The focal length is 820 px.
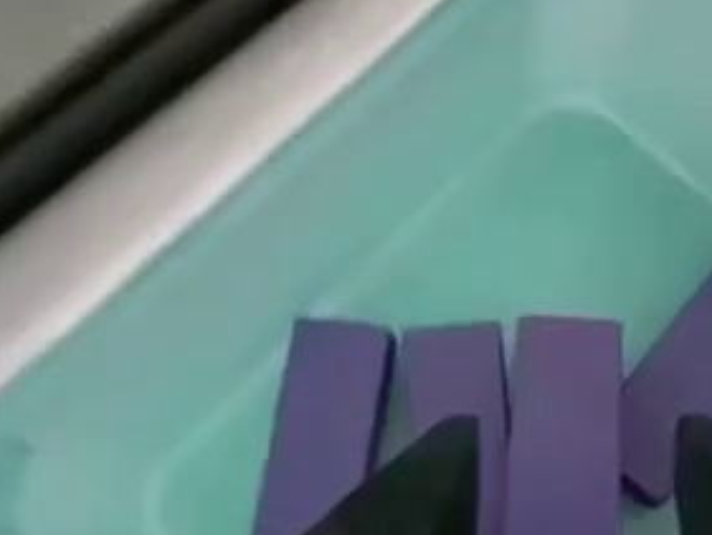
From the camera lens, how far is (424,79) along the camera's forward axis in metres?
0.190

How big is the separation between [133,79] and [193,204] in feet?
0.126

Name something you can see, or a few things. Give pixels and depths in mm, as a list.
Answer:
- teal tray (168,409): 212 mm

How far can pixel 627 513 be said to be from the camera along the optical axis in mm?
194

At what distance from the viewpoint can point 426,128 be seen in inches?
8.24

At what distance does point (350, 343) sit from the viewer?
0.667 feet

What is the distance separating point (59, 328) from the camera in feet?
0.777

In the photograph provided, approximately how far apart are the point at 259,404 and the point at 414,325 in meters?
0.045

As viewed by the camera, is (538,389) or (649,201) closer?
(538,389)

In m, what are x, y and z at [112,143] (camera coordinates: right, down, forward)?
(-0.069, -0.036, 0.253)

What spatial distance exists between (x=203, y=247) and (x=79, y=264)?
86 millimetres

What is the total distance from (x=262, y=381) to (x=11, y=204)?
0.288 ft

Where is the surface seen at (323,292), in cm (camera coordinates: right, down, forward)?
(-0.8, 0.7, 22.6)

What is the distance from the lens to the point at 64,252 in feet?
0.803

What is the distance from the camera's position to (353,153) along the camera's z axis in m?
0.189

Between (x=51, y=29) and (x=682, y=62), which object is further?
(x=51, y=29)

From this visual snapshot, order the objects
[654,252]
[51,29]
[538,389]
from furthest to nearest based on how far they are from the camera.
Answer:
[51,29]
[654,252]
[538,389]

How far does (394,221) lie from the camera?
9.06 inches
